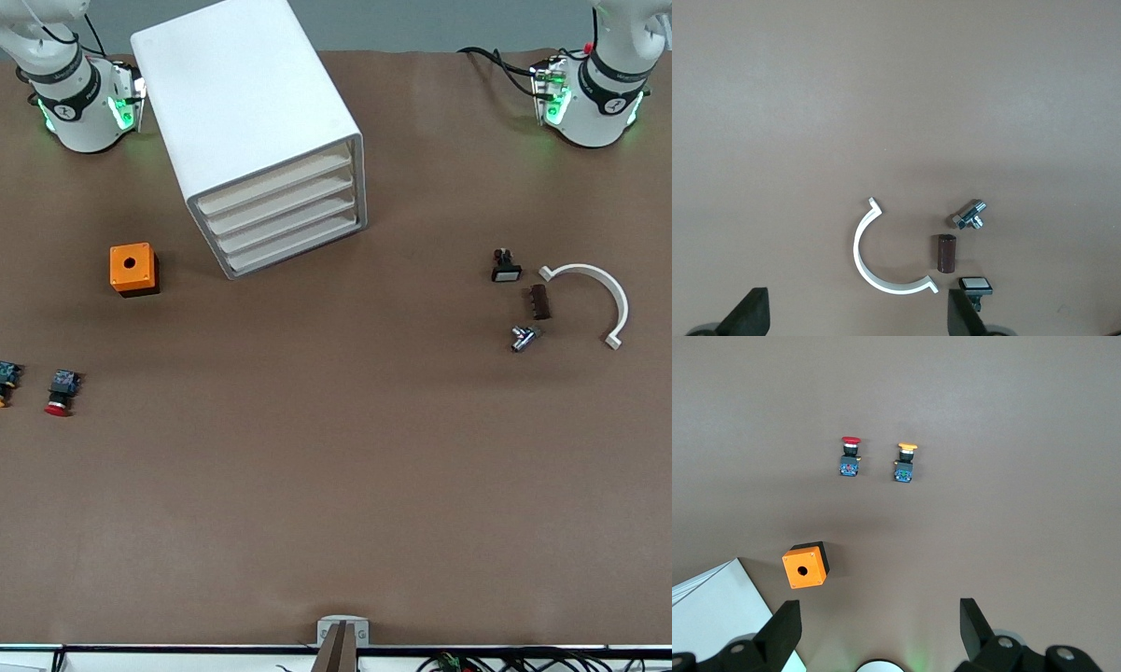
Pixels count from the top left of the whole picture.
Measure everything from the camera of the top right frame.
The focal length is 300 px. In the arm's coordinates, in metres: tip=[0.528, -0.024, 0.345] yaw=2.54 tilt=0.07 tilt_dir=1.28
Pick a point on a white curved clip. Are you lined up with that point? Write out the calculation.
White curved clip: at (873, 280)
Spot straight below the gripper: (866, 196)
Gap right in the picture ≈ 0.008 m
Gap up in the picture ≈ -0.146 m
Picture right, in the arm's axes = (cos(yaw), sin(yaw)) = (cos(2.54), sin(2.54)) = (-0.824, 0.566)
Picture up, in the arm's axes = (-sin(yaw), cos(yaw)) = (-0.566, -0.824)
Move = gap right × picture right + gap up × picture up = 0.008 × (-0.824, 0.566) + (-0.146) × (-0.566, -0.824) = (0.076, 0.125) m
Goal = tip + move = (0.528, -0.024) + (0.076, 0.125) = (0.604, 0.101) m
Length of the move = √(0.076² + 0.125²) = 0.146 m
Lined up (within 0.02 m)? 0.146 ≥ 0.02, so no
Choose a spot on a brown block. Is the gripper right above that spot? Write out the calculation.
Brown block: at (947, 255)
Spot straight below the gripper: (866, 196)
Gap right in the picture ≈ 0.134 m
Gap up in the picture ≈ -0.101 m
Picture right, in the arm's axes = (cos(yaw), sin(yaw)) = (cos(2.54), sin(2.54)) = (-0.824, 0.566)
Picture up, in the arm's axes = (-sin(yaw), cos(yaw)) = (-0.566, -0.824)
Move = gap right × picture right + gap up × picture up = 0.134 × (-0.824, 0.566) + (-0.101) × (-0.566, -0.824) = (-0.053, 0.159) m
Goal = tip + move = (0.528, -0.024) + (-0.053, 0.159) = (0.475, 0.135) m
Length of the move = √((-0.053)² + 0.159²) = 0.168 m
Lined up (within 0.02 m)? 0.168 ≥ 0.02, so no
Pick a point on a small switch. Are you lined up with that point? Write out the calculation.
Small switch: at (974, 285)
Spot straight below the gripper: (866, 196)
Gap right in the picture ≈ 0.183 m
Gap up in the picture ≈ -0.159 m
Picture right, in the arm's axes = (cos(yaw), sin(yaw)) = (cos(2.54), sin(2.54)) = (-0.824, 0.566)
Picture up, in the arm's axes = (-sin(yaw), cos(yaw)) = (-0.566, -0.824)
Move = gap right × picture right + gap up × picture up = 0.183 × (-0.824, 0.566) + (-0.159) × (-0.566, -0.824) = (-0.061, 0.235) m
Goal = tip + move = (0.528, -0.024) + (-0.061, 0.235) = (0.467, 0.211) m
Length of the move = √((-0.061)² + 0.235²) = 0.243 m
Lined up (within 0.02 m)? 0.243 ≥ 0.02, so no
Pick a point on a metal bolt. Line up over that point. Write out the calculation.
Metal bolt: at (970, 214)
Spot straight below the gripper: (866, 196)
Gap right in the picture ≈ 0.172 m
Gap up in the picture ≈ -0.033 m
Picture right, in the arm's axes = (cos(yaw), sin(yaw)) = (cos(2.54), sin(2.54)) = (-0.824, 0.566)
Picture up, in the arm's axes = (-sin(yaw), cos(yaw)) = (-0.566, -0.824)
Move = gap right × picture right + gap up × picture up = 0.172 × (-0.824, 0.566) + (-0.033) × (-0.566, -0.824) = (-0.123, 0.125) m
Goal = tip + move = (0.528, -0.024) + (-0.123, 0.125) = (0.405, 0.101) m
Length of the move = √((-0.123)² + 0.125²) = 0.175 m
Lined up already (within 0.02 m)? 0.175 ≥ 0.02, so no
